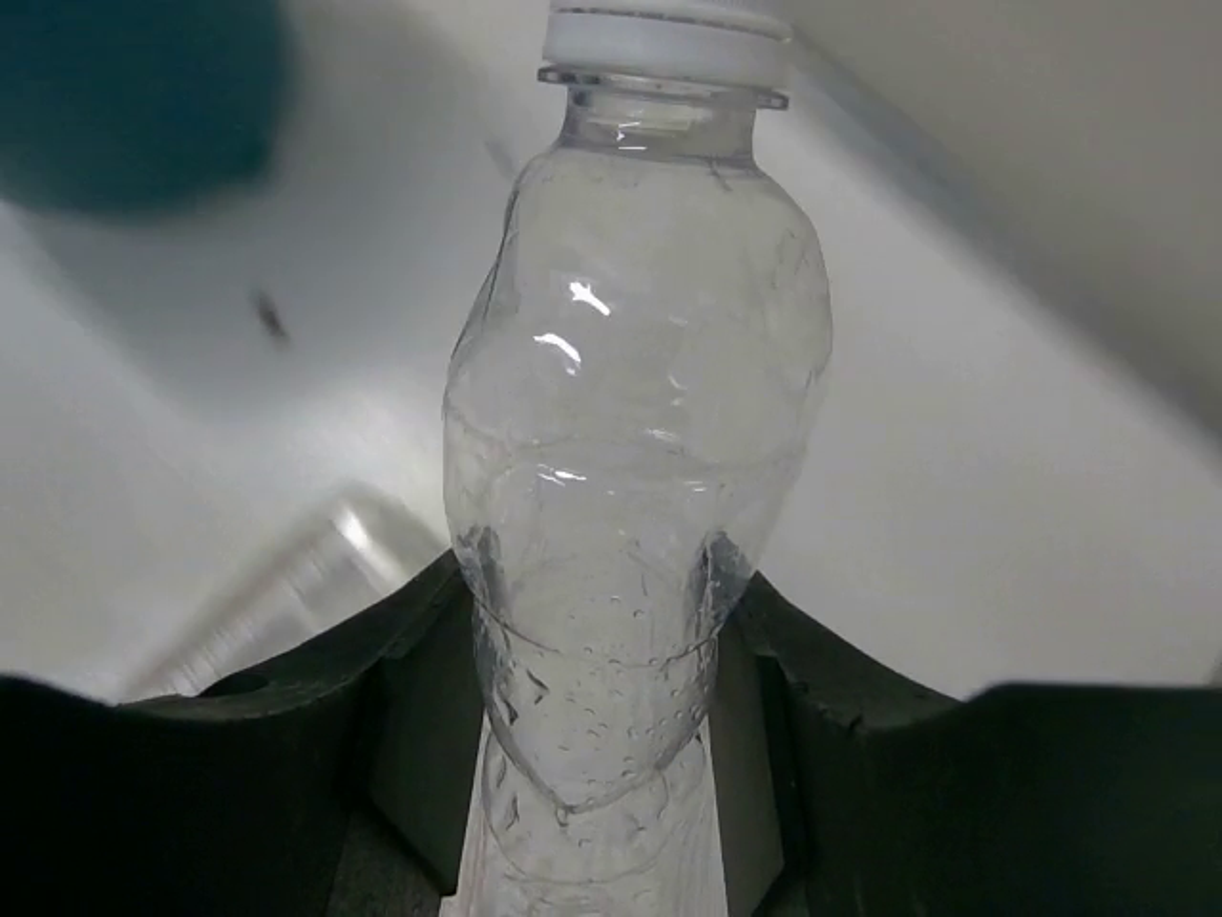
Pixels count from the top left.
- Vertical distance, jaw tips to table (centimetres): 27.2
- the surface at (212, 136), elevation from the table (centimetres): 3.7
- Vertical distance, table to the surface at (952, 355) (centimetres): 0.0
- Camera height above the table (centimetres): 42.3
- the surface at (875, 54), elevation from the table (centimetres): 2.3
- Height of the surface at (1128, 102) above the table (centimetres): 10.3
